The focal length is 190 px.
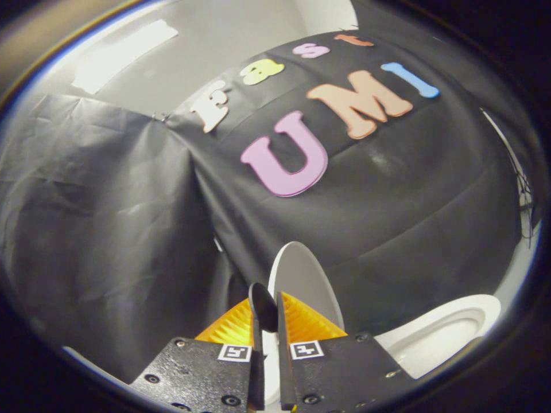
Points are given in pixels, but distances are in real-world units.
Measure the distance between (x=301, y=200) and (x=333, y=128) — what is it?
0.318 meters

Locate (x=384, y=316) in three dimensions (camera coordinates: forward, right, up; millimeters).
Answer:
(421, 369, -419)

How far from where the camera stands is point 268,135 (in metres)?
0.696

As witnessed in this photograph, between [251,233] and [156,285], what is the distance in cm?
38.2

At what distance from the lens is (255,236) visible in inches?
25.13

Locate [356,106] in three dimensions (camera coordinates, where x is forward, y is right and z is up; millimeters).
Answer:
(542, 304, 431)

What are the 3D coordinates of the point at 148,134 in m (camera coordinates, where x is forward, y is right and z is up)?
(0.857, -0.780, 0.519)

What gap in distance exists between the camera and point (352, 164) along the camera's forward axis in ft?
1.782

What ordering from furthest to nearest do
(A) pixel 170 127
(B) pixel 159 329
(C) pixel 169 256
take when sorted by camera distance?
(A) pixel 170 127, (C) pixel 169 256, (B) pixel 159 329

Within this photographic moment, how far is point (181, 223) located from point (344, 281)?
22.39 inches

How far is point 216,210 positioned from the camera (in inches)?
27.99

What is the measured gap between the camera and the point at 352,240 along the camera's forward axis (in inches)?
20.31

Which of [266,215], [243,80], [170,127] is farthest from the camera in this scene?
[170,127]

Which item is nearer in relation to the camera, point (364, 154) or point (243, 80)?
point (364, 154)

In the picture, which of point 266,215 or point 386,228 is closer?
point 386,228

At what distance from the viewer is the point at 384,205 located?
487 millimetres

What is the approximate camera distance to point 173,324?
0.292 metres

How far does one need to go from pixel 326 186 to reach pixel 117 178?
784 mm

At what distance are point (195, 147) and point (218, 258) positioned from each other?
0.718 metres

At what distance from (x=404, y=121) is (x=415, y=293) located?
2.227 feet

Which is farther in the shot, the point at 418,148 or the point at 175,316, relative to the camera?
the point at 418,148

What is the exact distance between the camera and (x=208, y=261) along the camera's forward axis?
1.721 ft

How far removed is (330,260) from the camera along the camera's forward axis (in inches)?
20.97
